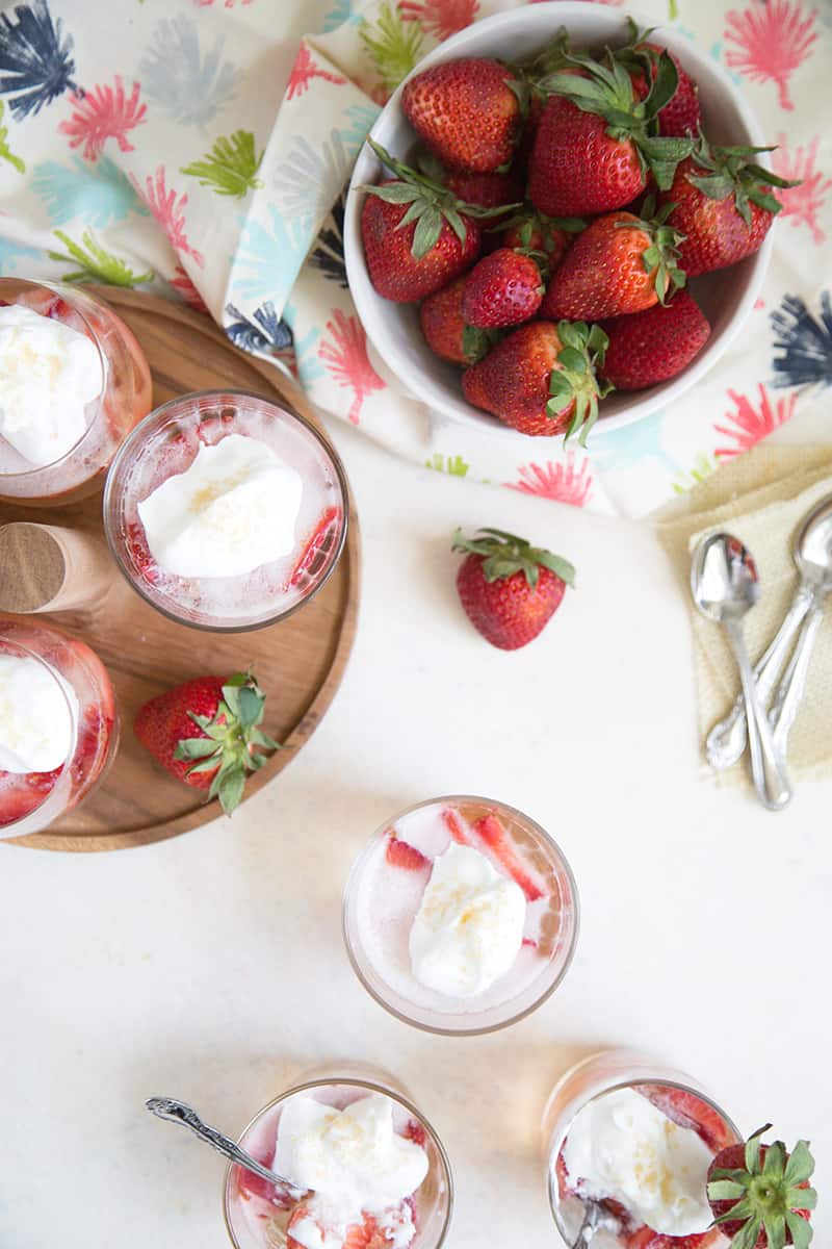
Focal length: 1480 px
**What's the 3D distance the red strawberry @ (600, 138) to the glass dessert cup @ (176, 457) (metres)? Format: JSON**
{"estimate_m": 0.186}

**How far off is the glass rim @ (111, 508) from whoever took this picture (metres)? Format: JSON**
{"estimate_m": 0.536}

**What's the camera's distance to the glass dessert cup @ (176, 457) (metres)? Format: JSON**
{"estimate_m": 0.540}

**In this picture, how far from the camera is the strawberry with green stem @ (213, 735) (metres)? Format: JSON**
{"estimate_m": 0.553}

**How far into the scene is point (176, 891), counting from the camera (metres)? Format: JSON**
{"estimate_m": 0.603}

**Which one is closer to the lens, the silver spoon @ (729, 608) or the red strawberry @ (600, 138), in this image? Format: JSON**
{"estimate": "red strawberry"}

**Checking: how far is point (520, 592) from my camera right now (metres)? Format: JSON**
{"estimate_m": 0.576}

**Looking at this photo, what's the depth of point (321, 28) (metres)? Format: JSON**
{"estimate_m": 0.555}

